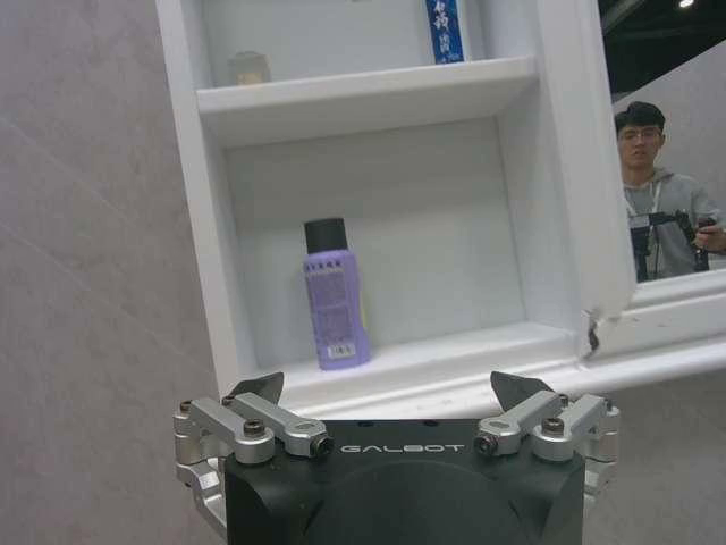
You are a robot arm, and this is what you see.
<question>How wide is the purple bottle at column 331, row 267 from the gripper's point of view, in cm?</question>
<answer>4.1 centimetres</answer>
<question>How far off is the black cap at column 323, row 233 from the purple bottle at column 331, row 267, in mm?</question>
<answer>30 millimetres</answer>
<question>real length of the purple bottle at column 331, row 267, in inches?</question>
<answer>4.7 inches</answer>
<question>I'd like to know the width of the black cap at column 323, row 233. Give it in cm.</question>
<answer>3.2 centimetres</answer>
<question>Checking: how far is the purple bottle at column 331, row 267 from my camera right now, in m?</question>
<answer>0.358 metres</answer>
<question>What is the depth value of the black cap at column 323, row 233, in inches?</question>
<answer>14.4 inches</answer>
